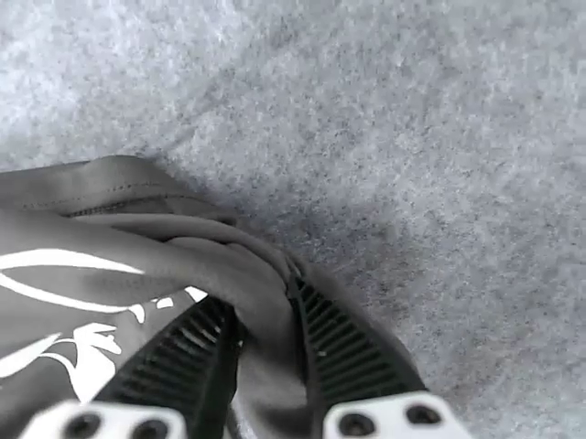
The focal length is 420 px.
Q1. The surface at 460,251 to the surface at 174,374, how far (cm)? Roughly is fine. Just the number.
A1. 12

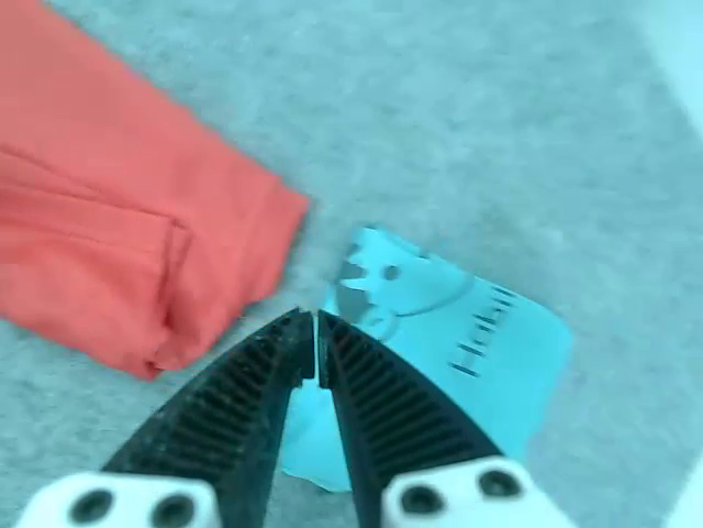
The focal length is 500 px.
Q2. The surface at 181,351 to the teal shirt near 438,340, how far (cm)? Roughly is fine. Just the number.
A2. 15

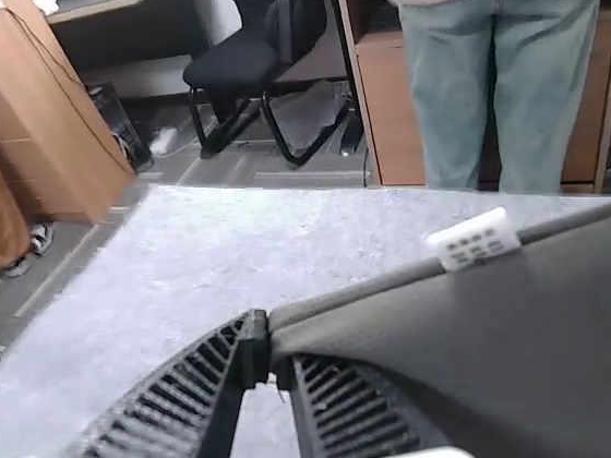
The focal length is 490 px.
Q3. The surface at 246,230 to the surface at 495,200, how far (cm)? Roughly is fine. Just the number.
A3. 25

